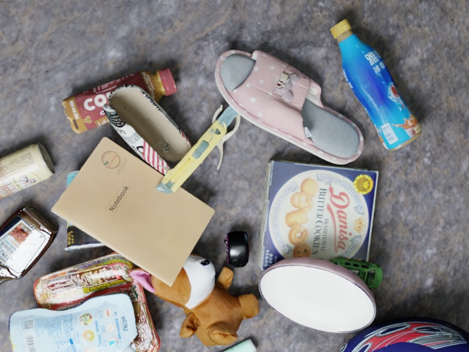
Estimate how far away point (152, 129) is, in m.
0.924
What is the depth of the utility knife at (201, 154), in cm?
97.5
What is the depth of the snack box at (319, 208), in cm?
103.6
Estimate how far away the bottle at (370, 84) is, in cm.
100.0
